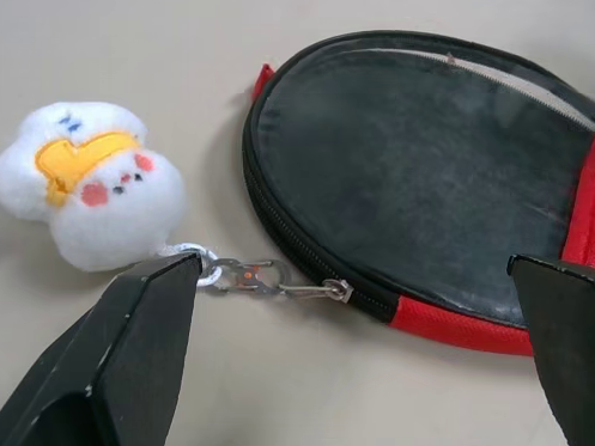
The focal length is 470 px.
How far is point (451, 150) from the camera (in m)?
0.220
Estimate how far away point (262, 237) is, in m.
0.186
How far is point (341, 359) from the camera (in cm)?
16.2
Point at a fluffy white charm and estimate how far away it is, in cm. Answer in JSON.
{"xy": [77, 172], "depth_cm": 15.0}
